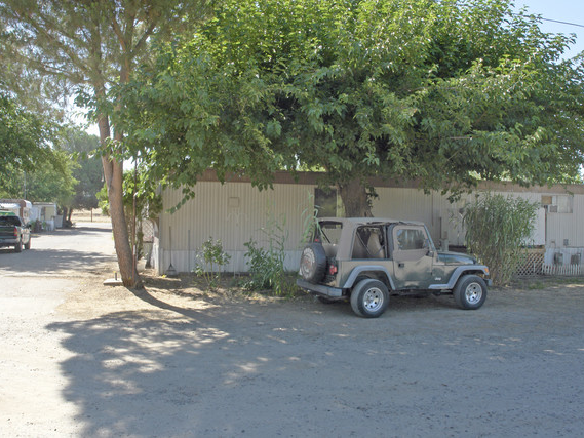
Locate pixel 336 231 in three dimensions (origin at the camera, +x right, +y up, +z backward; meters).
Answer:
(0.83, -0.23, -9.75)

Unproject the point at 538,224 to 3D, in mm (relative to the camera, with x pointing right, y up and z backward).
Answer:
(7502, -157, -15720)

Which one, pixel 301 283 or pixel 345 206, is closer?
pixel 301 283

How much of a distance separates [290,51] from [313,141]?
6.91ft

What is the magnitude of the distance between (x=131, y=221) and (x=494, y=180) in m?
9.20

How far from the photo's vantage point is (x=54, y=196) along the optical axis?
2010 inches

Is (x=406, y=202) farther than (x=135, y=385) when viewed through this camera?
Yes

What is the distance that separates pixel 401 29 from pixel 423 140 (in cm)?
226

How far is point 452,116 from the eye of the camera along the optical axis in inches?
381

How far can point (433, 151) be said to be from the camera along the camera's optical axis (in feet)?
34.3

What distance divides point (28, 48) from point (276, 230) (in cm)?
735

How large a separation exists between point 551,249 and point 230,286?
34.6 feet

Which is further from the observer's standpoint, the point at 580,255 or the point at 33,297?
the point at 580,255

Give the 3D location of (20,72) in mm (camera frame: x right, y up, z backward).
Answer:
(-6043, 3262, -11783)

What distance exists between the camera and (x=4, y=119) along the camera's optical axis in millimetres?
21569

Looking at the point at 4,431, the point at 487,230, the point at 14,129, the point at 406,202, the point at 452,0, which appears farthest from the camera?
the point at 14,129

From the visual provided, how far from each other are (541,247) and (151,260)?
1229cm

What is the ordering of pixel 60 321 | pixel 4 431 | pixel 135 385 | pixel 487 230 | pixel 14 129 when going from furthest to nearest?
1. pixel 14 129
2. pixel 487 230
3. pixel 60 321
4. pixel 135 385
5. pixel 4 431

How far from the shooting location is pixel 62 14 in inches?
429

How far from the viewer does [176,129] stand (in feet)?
31.6

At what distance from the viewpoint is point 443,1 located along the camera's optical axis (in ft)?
35.4

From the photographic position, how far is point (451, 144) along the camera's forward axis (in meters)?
9.86

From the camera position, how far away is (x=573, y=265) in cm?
1595
